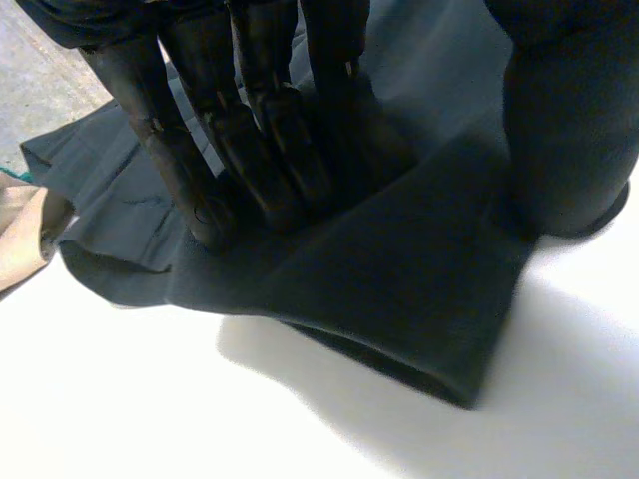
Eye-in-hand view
**Question:** what is distance between the spot at pixel (290, 403) and the spot at pixel (202, 460)
Measure in centimetres. Just the number.
**Answer:** 3.8

**Question:** Check whether the distance from the camera to the spot at pixel (263, 420) exceeds 30 cm.
**Answer:** no

**Question:** Could you tell me how far apart the spot at pixel (27, 70) and the spot at pixel (263, 420) really are, in centimetres? Just the number.
**Answer:** 65.2

**Question:** Need to know the nearer one: the spot at pixel (202, 460) or the spot at pixel (12, 246).
**Answer:** spot at pixel (202, 460)

